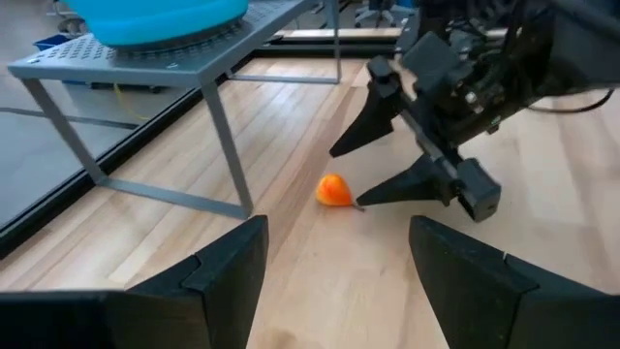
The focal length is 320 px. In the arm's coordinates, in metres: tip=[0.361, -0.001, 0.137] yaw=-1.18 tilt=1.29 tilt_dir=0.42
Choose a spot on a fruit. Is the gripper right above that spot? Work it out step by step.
Fruit: at (335, 190)
Where the gripper would land: below the image
Gap right in the image: about 0.001 m
Gap up in the image: about 0.158 m
Image right, in the arm's axes = (cos(yaw), sin(yaw)) = (cos(-1.18), sin(-1.18)) = (0.381, -0.925)
Image up, in the arm's axes = (-sin(yaw), cos(yaw)) = (0.925, 0.381)
Move = gap right * image right + gap up * image up = 0.001 * (0.381, -0.925) + 0.158 * (0.925, 0.381) = (0.147, 0.059) m
Target = tip + move = (0.361, -0.001) + (0.147, 0.059) = (0.508, 0.058) m
Distance to move = sqrt(0.147^2 + 0.059^2) = 0.158 m
Lined up (within 0.02 m)? 0.158 >= 0.02, so no
